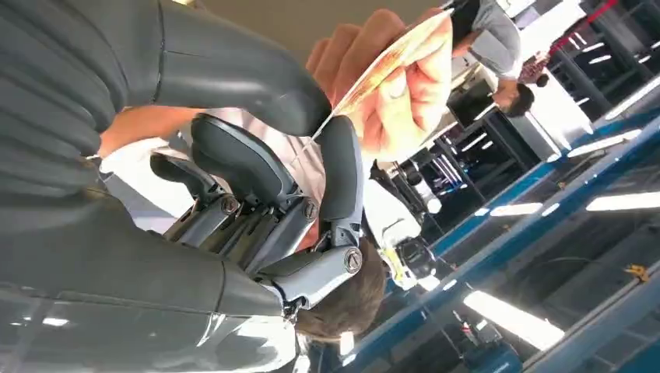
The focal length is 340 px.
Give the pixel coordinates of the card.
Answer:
(382, 62)

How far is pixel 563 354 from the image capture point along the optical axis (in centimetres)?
200.9

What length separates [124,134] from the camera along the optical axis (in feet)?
1.763

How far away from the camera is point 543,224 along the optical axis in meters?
3.816

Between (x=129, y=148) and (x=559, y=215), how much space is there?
174.38 inches

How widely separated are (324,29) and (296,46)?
3.7 centimetres

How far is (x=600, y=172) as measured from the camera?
3.801 m

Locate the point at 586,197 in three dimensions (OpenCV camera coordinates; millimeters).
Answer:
(2957, 101, 3854)

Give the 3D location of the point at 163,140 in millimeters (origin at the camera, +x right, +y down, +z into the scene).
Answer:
(-291, -86, 586)

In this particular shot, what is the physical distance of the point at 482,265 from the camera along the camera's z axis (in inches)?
151.49

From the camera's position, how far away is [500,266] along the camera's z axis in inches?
152.26

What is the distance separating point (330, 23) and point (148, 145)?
372 mm

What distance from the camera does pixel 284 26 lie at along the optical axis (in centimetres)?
37.8

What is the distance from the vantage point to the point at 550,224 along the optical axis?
382.8 cm
